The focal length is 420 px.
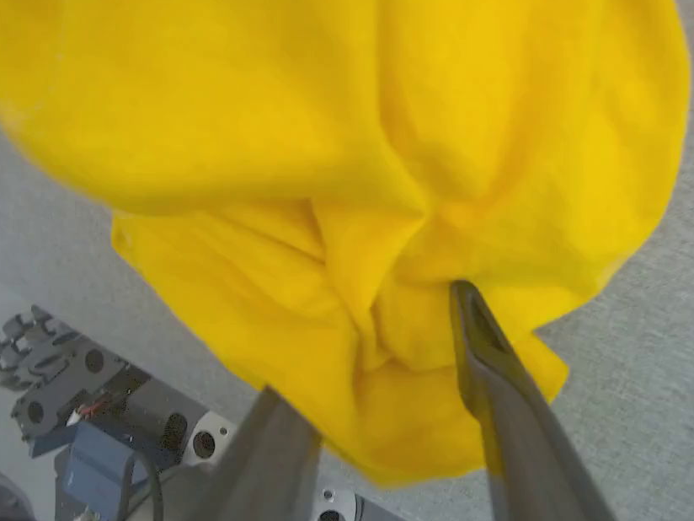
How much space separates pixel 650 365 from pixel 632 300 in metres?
0.02

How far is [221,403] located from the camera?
0.551 ft

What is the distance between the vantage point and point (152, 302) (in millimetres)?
175

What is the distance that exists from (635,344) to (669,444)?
30 mm

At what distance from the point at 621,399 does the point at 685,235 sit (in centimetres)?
4.8

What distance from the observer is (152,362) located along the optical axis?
0.18 meters

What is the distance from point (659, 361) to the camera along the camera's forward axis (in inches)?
4.15

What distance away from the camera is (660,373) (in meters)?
0.11

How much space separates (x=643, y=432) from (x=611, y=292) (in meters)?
0.04

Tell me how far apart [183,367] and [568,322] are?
145 mm

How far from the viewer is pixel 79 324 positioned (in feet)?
0.63

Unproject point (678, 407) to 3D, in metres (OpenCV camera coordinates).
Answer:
(0.091, 0.040, 0.105)

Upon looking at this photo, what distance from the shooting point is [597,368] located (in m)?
0.11

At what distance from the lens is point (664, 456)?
0.11 metres

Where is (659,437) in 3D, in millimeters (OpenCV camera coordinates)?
(87, 50, 107)

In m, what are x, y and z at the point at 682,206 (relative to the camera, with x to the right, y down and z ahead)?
(0.090, -0.014, 0.102)

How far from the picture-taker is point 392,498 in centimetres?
14.6
